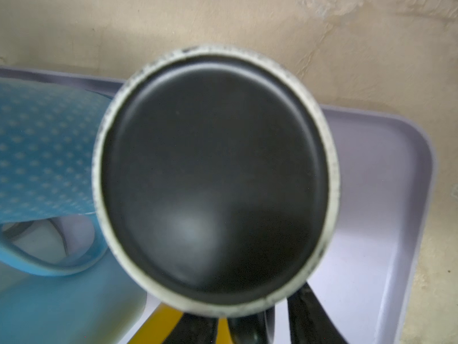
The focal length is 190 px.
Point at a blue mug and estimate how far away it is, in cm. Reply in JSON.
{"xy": [41, 119], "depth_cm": 9.2}
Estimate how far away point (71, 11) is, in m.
0.167
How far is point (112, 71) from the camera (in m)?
0.167
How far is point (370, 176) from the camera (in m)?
0.144
